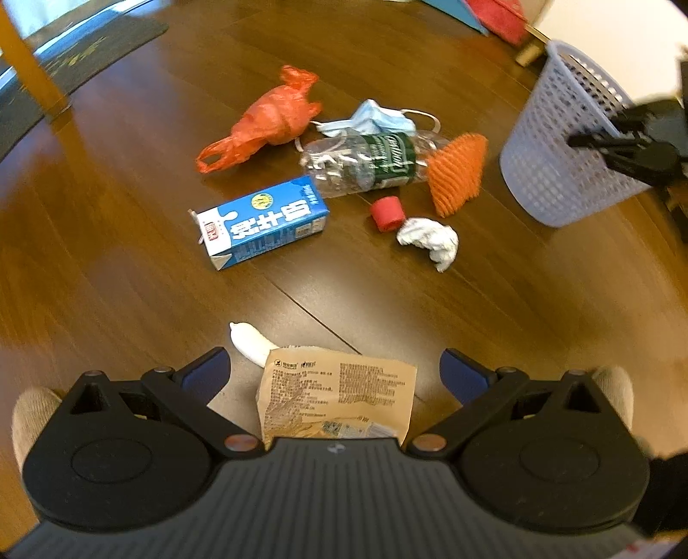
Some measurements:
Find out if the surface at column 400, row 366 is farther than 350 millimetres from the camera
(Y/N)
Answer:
N
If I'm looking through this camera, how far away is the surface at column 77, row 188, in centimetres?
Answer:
31.6 centimetres
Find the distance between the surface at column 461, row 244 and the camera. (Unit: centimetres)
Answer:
36.4 centimetres
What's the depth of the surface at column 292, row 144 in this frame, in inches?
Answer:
14.9 inches
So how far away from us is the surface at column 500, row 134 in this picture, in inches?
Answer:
18.1 inches
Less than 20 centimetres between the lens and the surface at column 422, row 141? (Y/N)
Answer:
N
